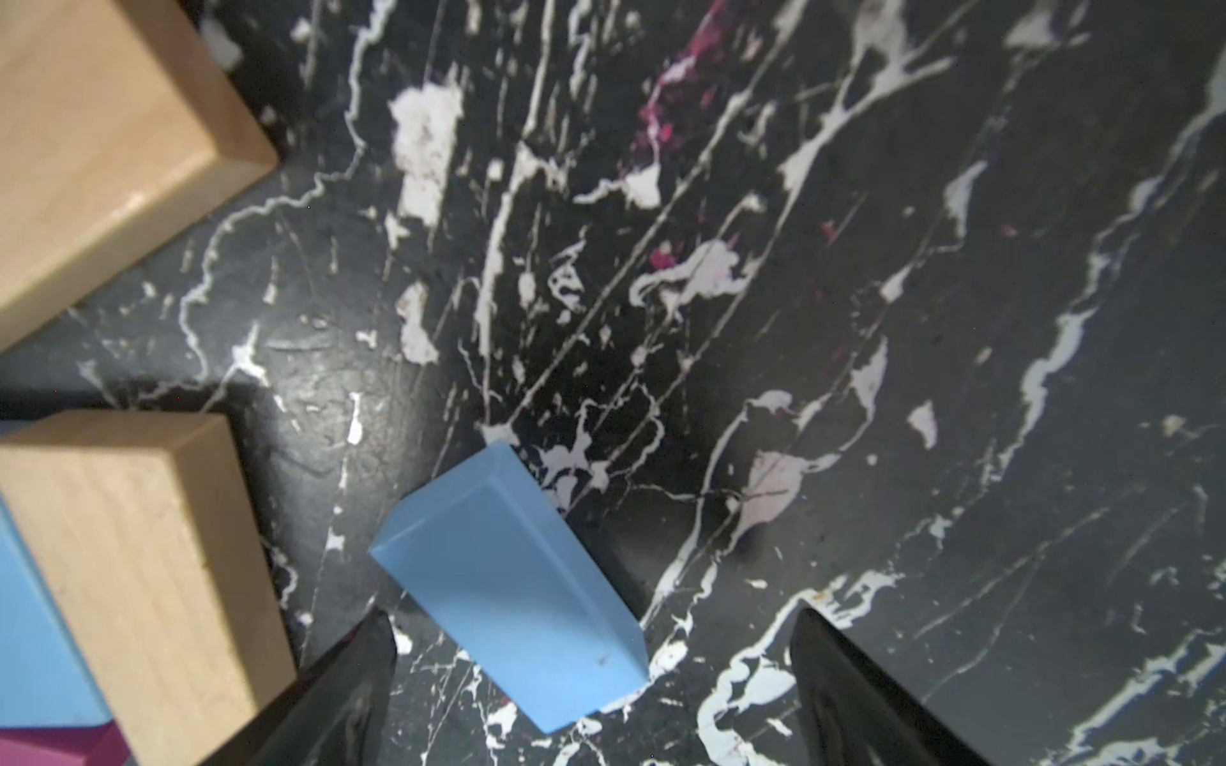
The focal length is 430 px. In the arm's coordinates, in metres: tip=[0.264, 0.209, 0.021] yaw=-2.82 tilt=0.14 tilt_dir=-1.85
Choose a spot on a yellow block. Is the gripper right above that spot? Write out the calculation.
Yellow block: pixel (121, 488)
Where the gripper would land: (597, 632)
Gap right in the image ≈ -0.083 m
Gap up in the image ≈ 0.040 m
Image right, in the arm's axes = (cos(yaw), sin(yaw)) = (cos(-2.82), sin(-2.82)) = (-0.949, -0.316)
Image up, in the arm's axes = (-sin(yaw), cos(yaw)) = (0.316, -0.949)
Move = gap right × image right + gap up × image up = -0.083 × (-0.949, -0.316) + 0.040 × (0.316, -0.949) = (0.091, -0.012) m
Goal = tip + move = (0.264, 0.209) + (0.091, -0.012) = (0.355, 0.197) m
Distance to move = √(0.091² + (-0.012)²) = 0.092 m
Lined up (within 0.02 m)? 0.092 ≥ 0.02, so no
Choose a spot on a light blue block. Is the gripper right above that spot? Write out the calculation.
Light blue block: pixel (479, 546)
Where the gripper would land: (597, 632)
Gap right in the image ≈ -0.023 m
Gap up in the image ≈ 0.027 m
Image right, in the arm's axes = (cos(yaw), sin(yaw)) = (cos(-2.82), sin(-2.82)) = (-0.949, -0.316)
Image up, in the arm's axes = (-sin(yaw), cos(yaw)) = (0.316, -0.949)
Move = gap right × image right + gap up × image up = -0.023 × (-0.949, -0.316) + 0.027 × (0.316, -0.949) = (0.030, -0.018) m
Goal = tip + move = (0.264, 0.209) + (0.030, -0.018) = (0.294, 0.191) m
Distance to move = √(0.030² + (-0.018)²) = 0.035 m
Lined up (within 0.02 m)? 0.035 ≥ 0.02, so no
